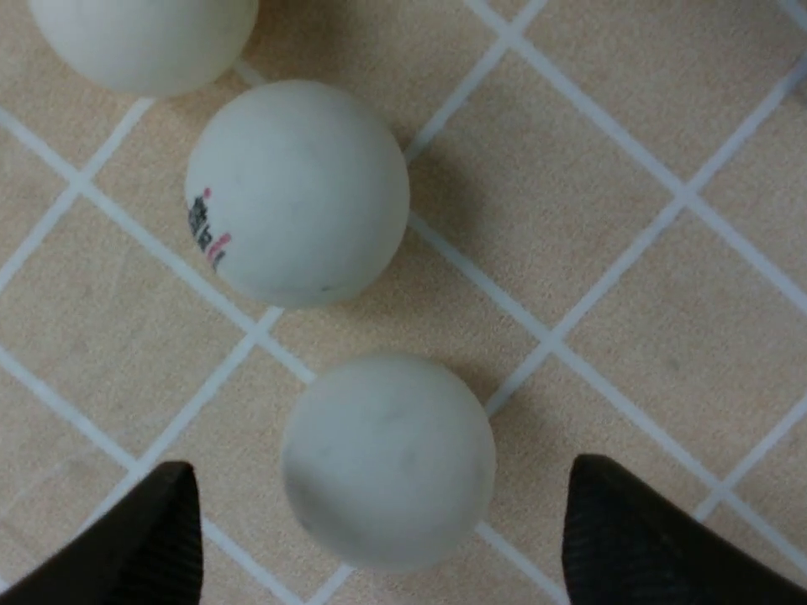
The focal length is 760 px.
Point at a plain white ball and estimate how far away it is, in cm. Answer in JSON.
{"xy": [389, 457], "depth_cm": 12.8}
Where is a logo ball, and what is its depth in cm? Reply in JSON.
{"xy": [297, 193], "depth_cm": 11.9}
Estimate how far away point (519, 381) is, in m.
0.16
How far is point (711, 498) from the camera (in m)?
0.16
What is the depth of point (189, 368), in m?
0.16
